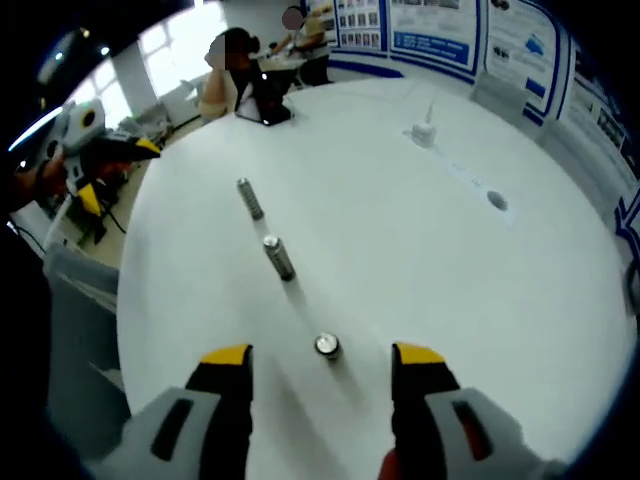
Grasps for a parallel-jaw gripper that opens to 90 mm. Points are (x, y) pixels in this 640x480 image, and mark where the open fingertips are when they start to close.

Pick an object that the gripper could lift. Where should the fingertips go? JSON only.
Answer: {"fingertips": [[263, 271], [299, 251]]}

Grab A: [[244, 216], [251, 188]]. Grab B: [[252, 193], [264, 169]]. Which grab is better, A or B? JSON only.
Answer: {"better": "A", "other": "misses"}

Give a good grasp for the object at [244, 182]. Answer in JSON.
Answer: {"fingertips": [[242, 219], [258, 185]]}

